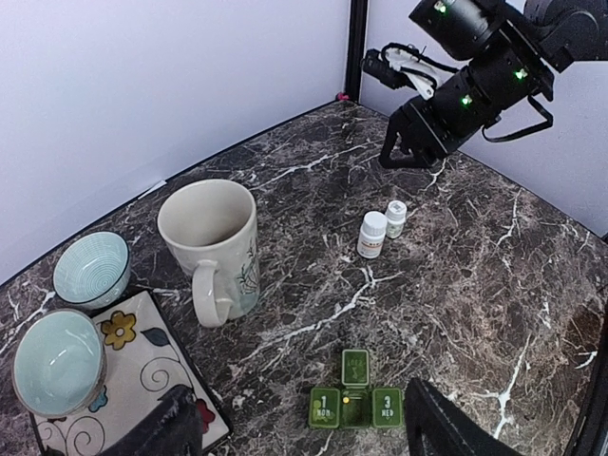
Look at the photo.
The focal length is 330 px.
Along the direction of approach, how far does the white ribbed cap at (374,220) lie ahead of the tips?
The white ribbed cap at (374,220) lies ahead of the gripper tips, along the gripper axis, by 29.8 centimeters.
Is the white ribbed cap at (374,220) leftwards compared to the claw?
No.
